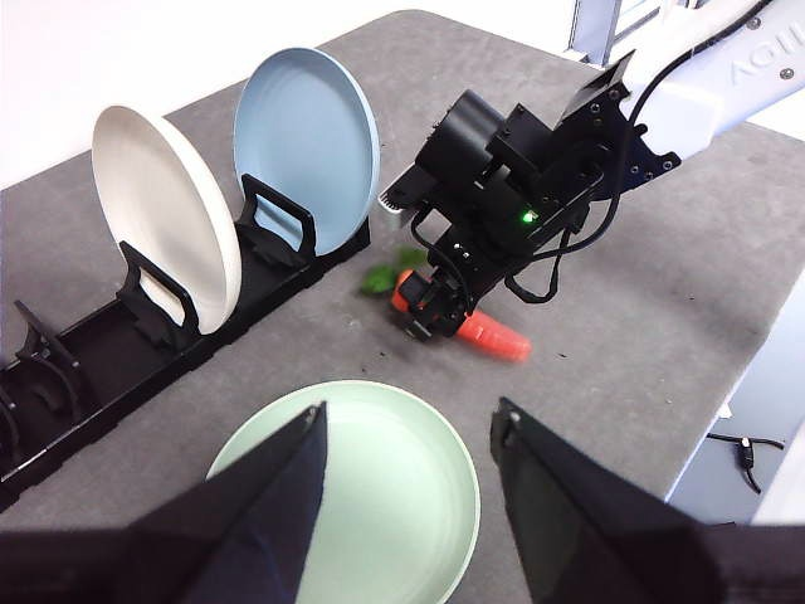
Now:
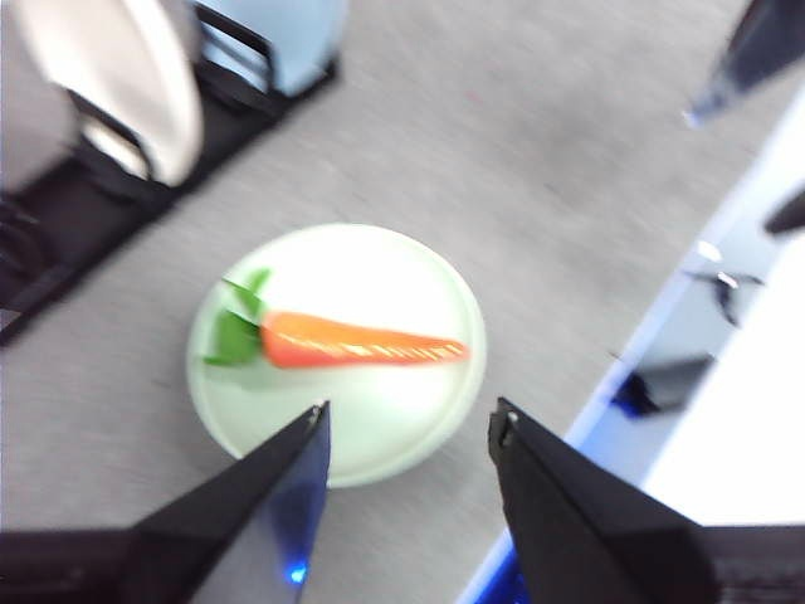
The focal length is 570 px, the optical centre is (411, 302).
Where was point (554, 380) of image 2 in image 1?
hidden
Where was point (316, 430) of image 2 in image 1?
on the gripper
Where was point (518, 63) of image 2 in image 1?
hidden
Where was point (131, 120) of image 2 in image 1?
[177, 274]
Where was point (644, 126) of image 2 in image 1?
[651, 300]
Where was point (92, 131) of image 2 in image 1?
[139, 280]
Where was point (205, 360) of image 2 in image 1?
hidden
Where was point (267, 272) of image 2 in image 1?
hidden
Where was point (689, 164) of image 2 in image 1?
[696, 338]
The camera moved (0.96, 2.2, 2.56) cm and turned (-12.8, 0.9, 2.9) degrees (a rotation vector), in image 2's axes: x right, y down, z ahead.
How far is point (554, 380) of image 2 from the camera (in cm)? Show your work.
In image 1: hidden, so can't triangulate
Estimated depth ≈ 41.2 cm
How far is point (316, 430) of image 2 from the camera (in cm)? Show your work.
In image 1: it moves with the camera, so can't triangulate
Estimated depth ≈ 11.3 cm
